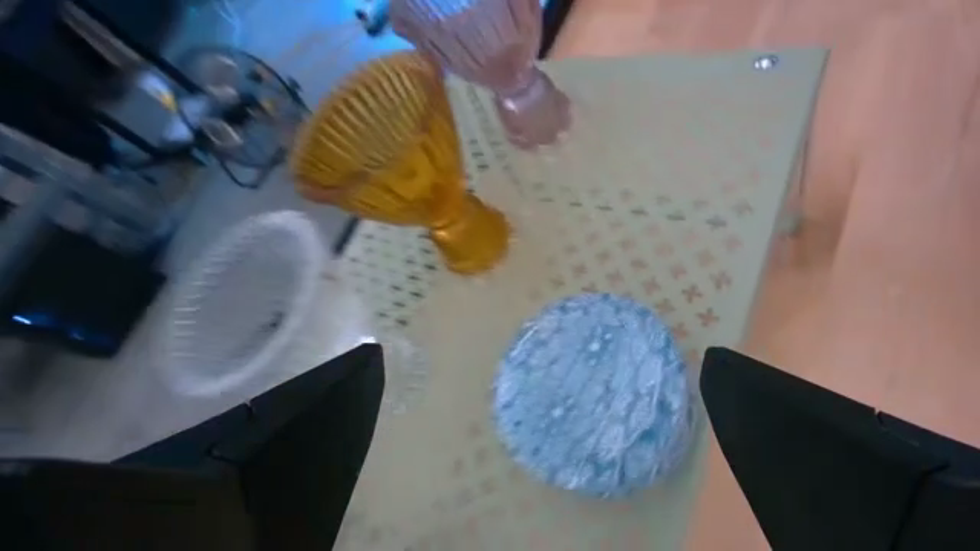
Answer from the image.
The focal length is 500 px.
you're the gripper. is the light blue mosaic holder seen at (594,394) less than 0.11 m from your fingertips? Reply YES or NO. YES
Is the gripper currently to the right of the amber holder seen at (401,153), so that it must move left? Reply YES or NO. YES
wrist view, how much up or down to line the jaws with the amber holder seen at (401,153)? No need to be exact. 0.04 m up
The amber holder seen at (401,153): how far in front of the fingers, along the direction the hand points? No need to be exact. 0.09 m
